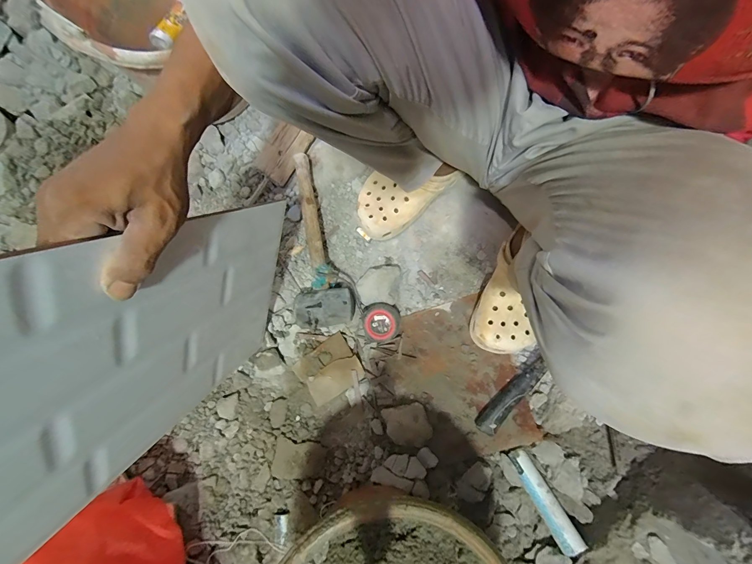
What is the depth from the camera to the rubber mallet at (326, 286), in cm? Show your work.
Opposite edges: (307, 154), (307, 329)
Real span parallel to the image plane ≈ 30.2 cm
Span in the image = 329 - 154 = 175 px
Focal length ≈ 320 px
Depth = focal length * real span / span in the image = 320 * 30.2 / 175 = 55.2 cm
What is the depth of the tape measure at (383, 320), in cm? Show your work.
Opposite edges: (381, 302), (381, 343)
Real span parallel to the image plane ≈ 6.8 cm
Span in the image = 343 - 302 = 41 px
Depth = focal length * real span / span in the image = 320 * 6.8 / 41 = 53.1 cm
